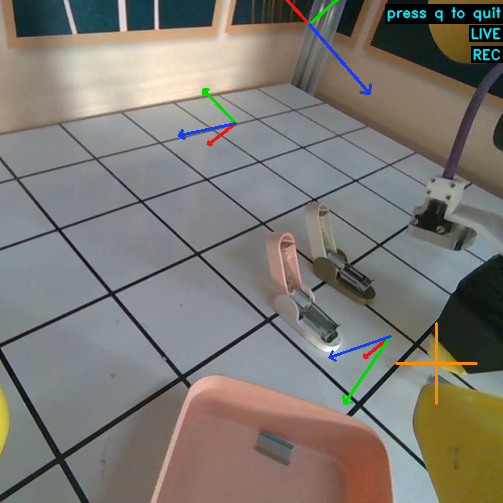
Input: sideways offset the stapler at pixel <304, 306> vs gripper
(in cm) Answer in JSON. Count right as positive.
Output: {"right_cm": 8}
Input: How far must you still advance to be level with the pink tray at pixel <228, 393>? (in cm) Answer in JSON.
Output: {"value_cm": 14}
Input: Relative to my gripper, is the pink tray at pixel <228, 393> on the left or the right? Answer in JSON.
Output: {"value": "right"}
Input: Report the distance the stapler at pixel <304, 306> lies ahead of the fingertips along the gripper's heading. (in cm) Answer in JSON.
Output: {"value_cm": 24}
